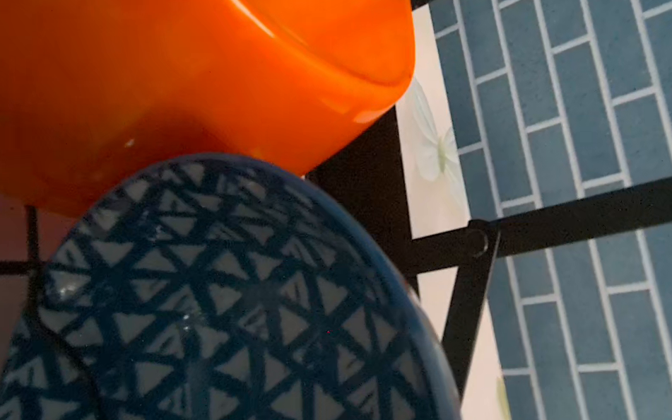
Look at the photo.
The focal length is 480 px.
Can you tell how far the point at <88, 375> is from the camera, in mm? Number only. 136
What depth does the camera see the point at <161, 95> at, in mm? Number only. 97
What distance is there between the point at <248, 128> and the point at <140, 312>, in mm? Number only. 64
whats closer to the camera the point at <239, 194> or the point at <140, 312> point at <239, 194>
